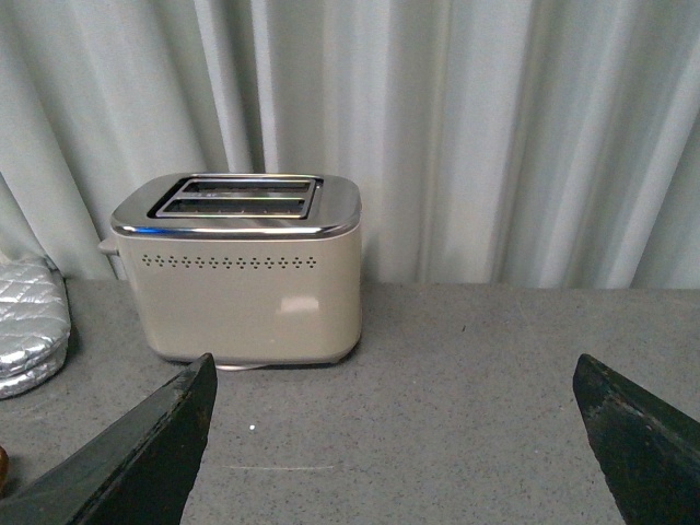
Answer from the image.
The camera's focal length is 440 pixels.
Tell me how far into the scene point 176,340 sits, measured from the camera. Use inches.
18.7 in.
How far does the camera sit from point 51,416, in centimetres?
44.7 cm.
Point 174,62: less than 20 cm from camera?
Nope.
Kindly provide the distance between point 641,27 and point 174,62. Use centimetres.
54.8 cm.
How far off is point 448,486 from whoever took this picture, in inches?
14.8 in.
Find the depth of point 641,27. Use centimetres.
48.8 cm.
